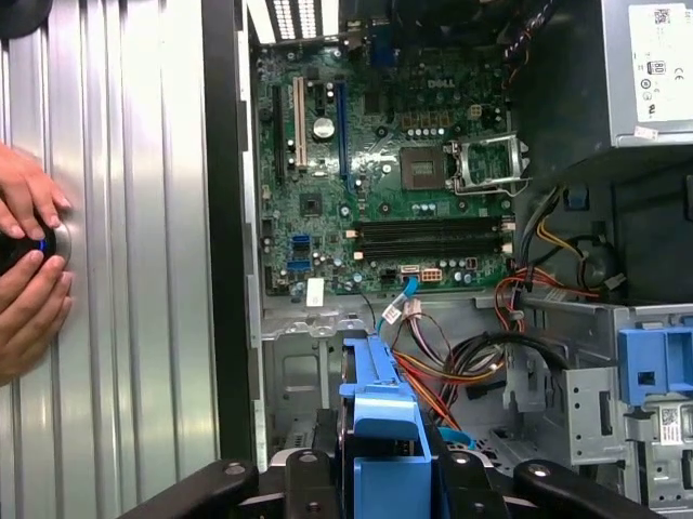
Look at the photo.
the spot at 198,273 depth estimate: 42.7cm
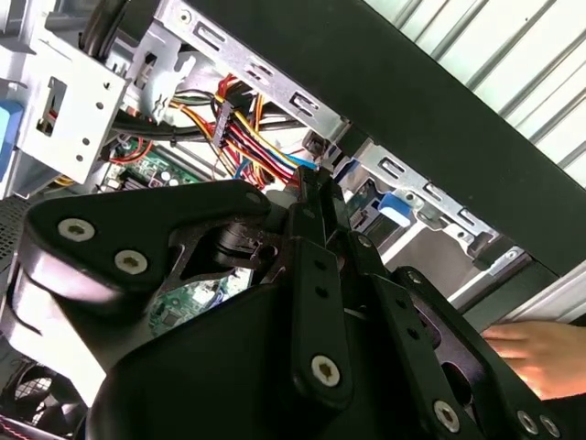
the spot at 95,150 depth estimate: 16.8cm
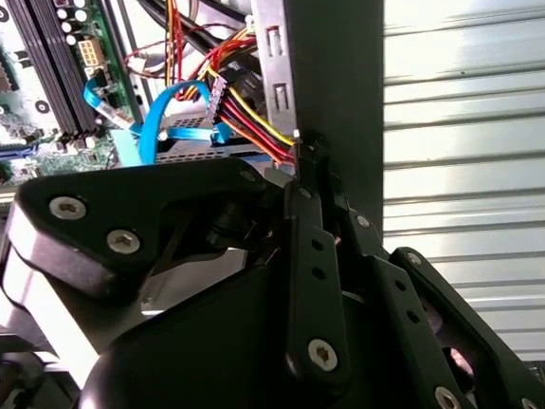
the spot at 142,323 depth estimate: 6.6cm
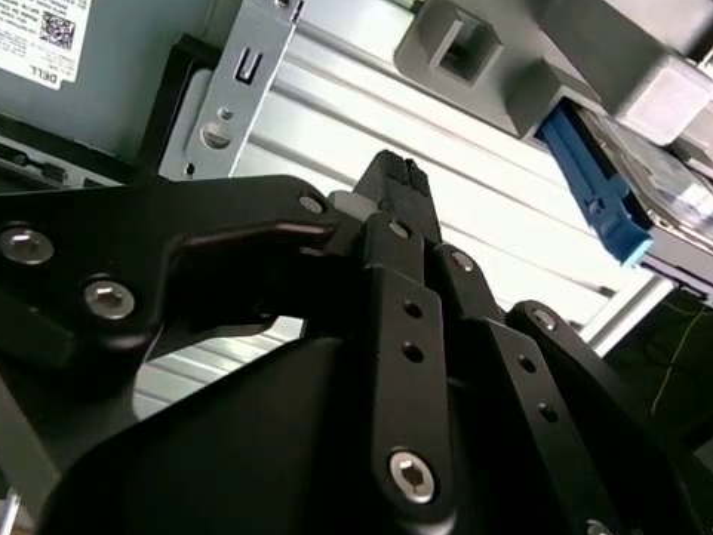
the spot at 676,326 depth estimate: 155.7cm
